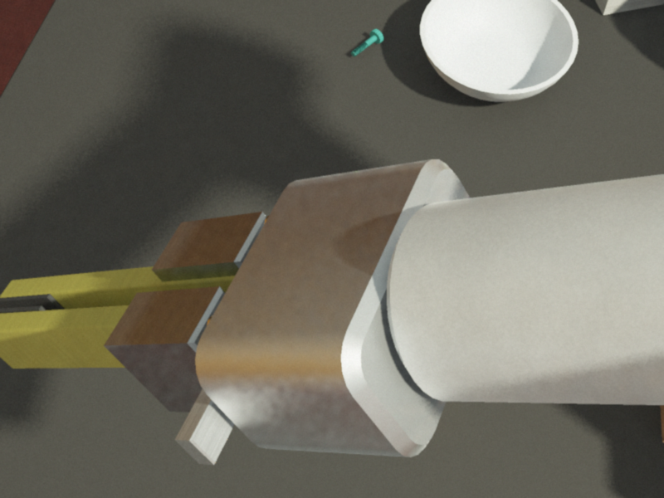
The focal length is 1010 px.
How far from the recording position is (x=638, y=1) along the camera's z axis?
684 mm

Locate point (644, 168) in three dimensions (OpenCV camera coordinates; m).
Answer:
(0.192, -0.050, 0.621)

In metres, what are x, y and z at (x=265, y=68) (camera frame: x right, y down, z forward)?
(-0.044, -0.118, 0.658)

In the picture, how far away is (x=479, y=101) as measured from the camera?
64.7 cm

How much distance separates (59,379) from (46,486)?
5.9 centimetres

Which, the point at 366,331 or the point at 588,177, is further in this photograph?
the point at 588,177

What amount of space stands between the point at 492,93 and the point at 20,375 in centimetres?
31.8

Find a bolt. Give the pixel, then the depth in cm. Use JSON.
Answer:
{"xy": [373, 38], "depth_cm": 66.5}

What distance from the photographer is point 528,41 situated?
2.185 feet

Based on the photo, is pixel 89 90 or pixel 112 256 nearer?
pixel 112 256

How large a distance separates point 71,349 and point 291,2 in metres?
0.438

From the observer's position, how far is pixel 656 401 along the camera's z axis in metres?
0.192

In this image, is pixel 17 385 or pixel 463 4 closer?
pixel 17 385

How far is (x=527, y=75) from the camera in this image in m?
0.654

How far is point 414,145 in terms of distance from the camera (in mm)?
627

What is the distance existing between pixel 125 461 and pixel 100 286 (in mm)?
241

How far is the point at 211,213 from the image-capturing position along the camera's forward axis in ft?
1.962

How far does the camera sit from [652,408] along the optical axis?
53.8cm
